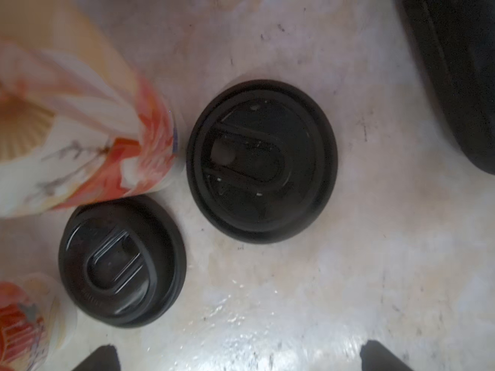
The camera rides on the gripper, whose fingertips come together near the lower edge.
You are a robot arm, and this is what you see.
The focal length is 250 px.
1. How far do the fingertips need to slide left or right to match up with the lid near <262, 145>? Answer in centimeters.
1.3cm to the right.
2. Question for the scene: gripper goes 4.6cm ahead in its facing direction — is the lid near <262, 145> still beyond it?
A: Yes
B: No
A
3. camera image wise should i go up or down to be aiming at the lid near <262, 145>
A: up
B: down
A
